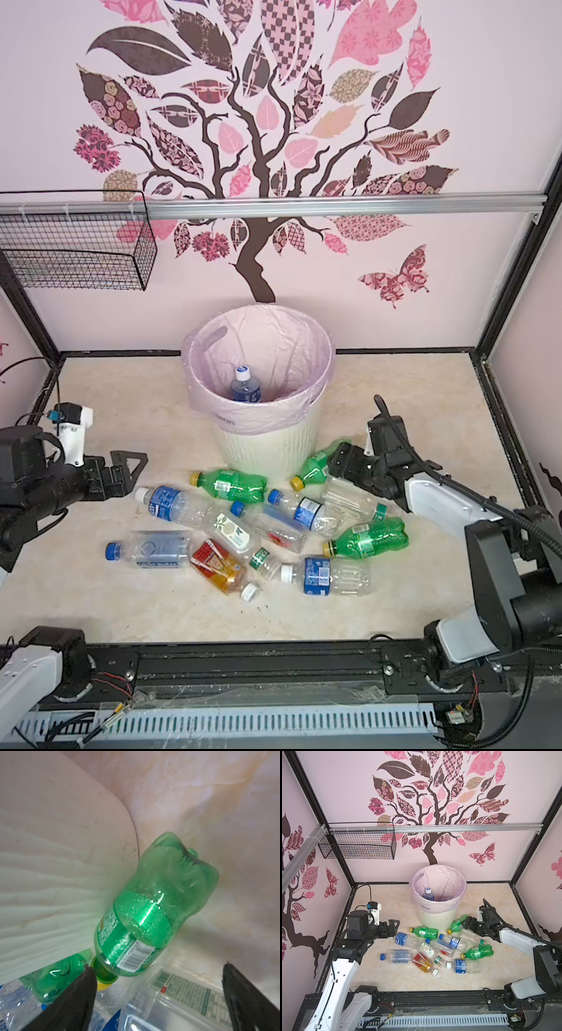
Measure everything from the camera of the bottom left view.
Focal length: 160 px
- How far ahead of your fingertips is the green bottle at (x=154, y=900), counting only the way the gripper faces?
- approximately 3.5 centimetres
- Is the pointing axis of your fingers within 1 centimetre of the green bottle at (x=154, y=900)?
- no
